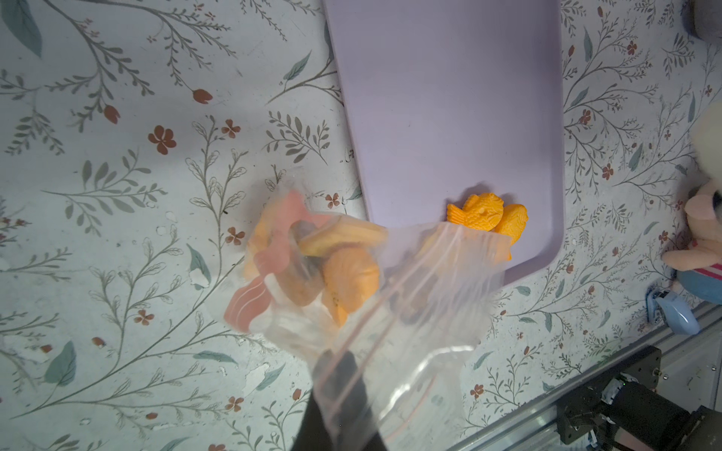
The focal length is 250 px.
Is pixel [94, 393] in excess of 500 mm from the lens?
No
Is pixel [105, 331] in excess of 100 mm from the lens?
Yes
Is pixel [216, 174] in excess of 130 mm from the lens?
Yes
